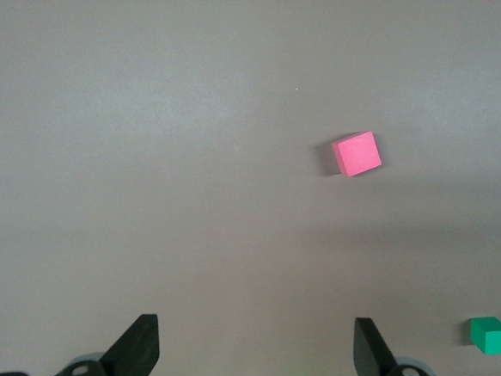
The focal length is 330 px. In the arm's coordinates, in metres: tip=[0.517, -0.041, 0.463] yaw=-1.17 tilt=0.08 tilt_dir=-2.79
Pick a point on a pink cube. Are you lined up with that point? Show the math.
Pink cube: pixel (356, 151)
Spot straight below the gripper: (273, 201)
Error right in the image ≈ 0.139 m
Error up in the image ≈ 0.091 m
Image right, in the arm's axes = (cos(yaw), sin(yaw)) = (cos(-1.17), sin(-1.17)) = (0.390, -0.921)
Image up, in the arm's axes = (-sin(yaw), cos(yaw)) = (0.921, 0.390)
Move = error right × image right + error up × image up = 0.139 × (0.390, -0.921) + 0.091 × (0.921, 0.390) = (0.138, -0.093) m
Goal = tip + move = (0.517, -0.041) + (0.138, -0.093) = (0.655, -0.134) m
Distance to move = √(0.138² + (-0.093)²) = 0.166 m
Lined up (within 0.02 m)? 0.166 ≥ 0.02, so no
